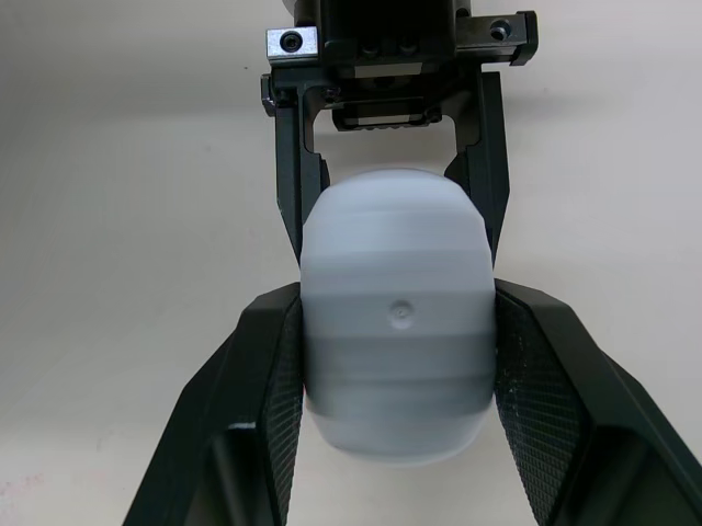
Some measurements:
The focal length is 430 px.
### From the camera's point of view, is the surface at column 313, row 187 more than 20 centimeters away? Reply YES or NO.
NO.

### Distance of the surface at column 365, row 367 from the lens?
8.4 centimeters.

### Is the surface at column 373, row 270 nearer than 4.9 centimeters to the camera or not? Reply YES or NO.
NO.

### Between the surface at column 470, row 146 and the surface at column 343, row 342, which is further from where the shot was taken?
The surface at column 470, row 146.

